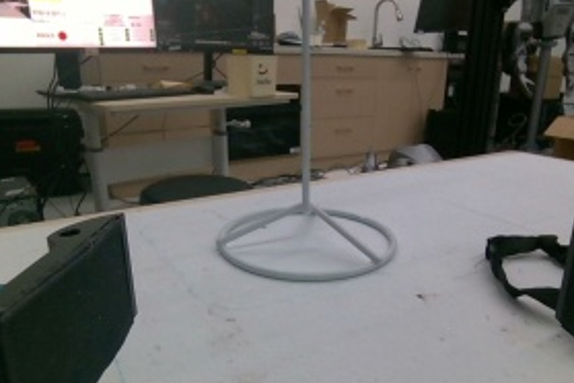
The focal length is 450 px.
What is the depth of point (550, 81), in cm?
350.1
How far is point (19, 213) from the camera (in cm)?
146.0
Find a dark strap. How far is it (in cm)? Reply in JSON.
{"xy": [505, 246], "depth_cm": 31.8}
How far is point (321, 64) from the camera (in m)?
2.950
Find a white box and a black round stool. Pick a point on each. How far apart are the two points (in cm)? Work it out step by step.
White box: pixel (249, 68), depth: about 160.3 cm
Black round stool: pixel (177, 188), depth: about 126.5 cm
Gap in the image plane: about 47.4 cm
Depth gap = 160.3 - 126.5 = 33.8 cm
Straight-line distance = sqrt(gap in the image plane^2 + depth gap^2) = sqrt(47.4^2 + 33.8^2) = 58.2 cm
